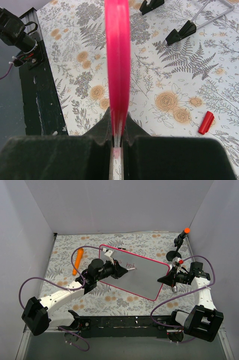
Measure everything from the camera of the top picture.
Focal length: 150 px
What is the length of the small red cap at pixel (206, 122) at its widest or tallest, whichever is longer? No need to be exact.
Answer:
Around 0.04 meters, longest side.
